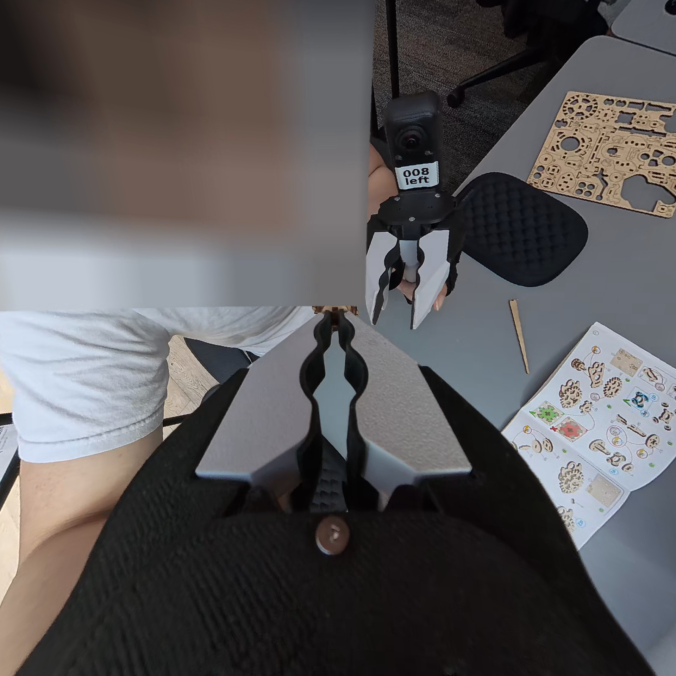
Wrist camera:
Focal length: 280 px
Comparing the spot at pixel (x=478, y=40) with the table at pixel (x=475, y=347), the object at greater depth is the spot at pixel (x=478, y=40).
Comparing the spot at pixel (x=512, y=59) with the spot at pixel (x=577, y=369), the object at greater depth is the spot at pixel (x=512, y=59).
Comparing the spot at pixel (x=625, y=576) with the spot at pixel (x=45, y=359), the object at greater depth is the spot at pixel (x=625, y=576).
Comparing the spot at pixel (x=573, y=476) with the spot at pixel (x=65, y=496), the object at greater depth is the spot at pixel (x=573, y=476).
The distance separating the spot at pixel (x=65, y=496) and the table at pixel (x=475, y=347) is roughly 48.2 cm.
